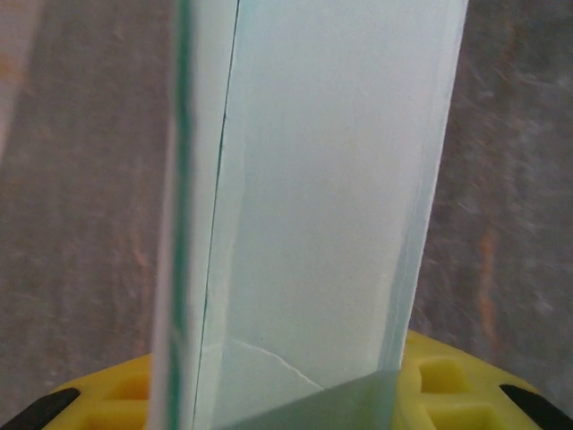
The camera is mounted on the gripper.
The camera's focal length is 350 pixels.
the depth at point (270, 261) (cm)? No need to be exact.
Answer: 6 cm
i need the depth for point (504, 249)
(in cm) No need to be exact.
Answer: 18 cm
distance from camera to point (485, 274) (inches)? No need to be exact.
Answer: 7 in
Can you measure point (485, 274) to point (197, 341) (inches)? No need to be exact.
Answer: 7 in
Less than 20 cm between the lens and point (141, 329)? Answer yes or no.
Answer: no
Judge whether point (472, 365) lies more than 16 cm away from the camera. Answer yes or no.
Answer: no
